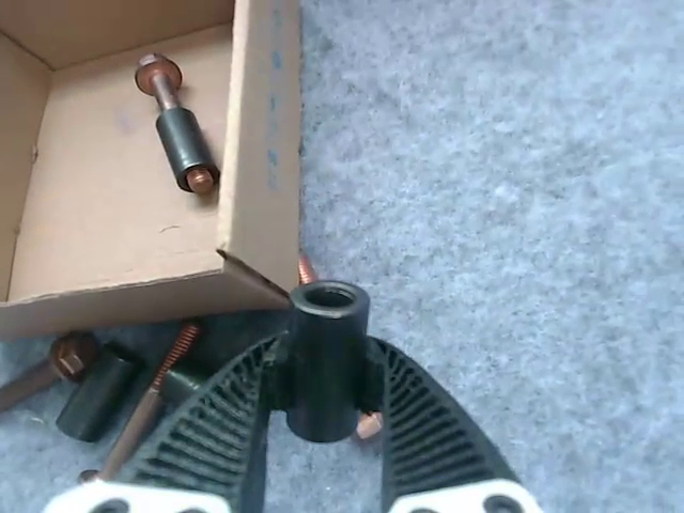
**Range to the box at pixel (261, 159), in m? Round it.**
0.17 m

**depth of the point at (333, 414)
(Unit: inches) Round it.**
4 in

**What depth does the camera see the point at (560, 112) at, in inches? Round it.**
7 in

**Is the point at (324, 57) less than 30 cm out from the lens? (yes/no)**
yes

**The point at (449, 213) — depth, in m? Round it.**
0.18 m

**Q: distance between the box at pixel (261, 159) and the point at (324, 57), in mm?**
83 mm

